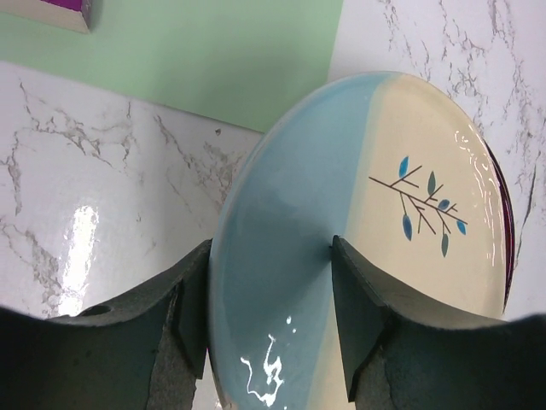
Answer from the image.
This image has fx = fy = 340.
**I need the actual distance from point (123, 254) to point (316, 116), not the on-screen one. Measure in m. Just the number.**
0.119

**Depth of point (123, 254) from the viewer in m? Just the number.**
0.172

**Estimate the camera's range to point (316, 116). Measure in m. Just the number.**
0.145

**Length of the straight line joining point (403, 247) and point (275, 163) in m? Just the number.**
0.091

